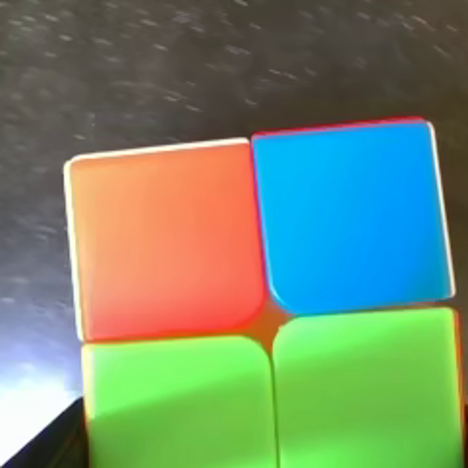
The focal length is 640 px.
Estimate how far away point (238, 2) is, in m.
0.13
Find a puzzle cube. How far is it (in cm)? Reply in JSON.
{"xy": [347, 176], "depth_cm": 8.4}
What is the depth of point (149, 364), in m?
0.08
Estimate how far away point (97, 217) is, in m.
0.08
